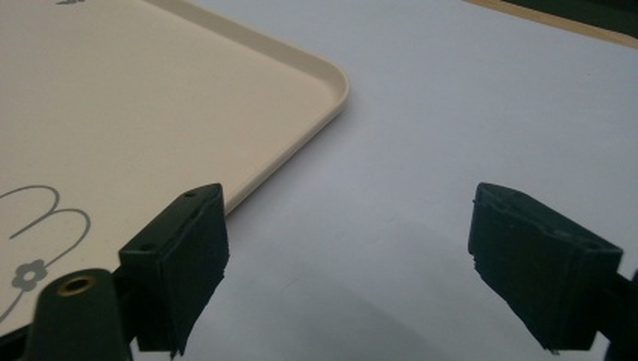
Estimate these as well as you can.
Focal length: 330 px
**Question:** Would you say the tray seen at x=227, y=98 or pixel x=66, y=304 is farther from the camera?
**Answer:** Measured from the camera, the farther of the tray seen at x=227, y=98 and pixel x=66, y=304 is the tray seen at x=227, y=98.

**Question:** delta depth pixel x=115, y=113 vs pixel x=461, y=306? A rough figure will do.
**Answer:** How much farther pixel x=115, y=113 is than pixel x=461, y=306 from the camera: 0.05 metres.

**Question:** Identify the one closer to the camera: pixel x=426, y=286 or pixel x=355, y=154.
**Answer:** Of pixel x=426, y=286 and pixel x=355, y=154, nearest the camera position is pixel x=426, y=286.

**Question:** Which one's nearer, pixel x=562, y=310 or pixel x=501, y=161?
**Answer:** Pixel x=562, y=310 and pixel x=501, y=161 differ in depth, and the closer of them is pixel x=562, y=310.

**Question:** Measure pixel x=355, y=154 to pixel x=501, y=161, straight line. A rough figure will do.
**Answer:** The direct distance between pixel x=355, y=154 and pixel x=501, y=161 works out to 0.09 metres.

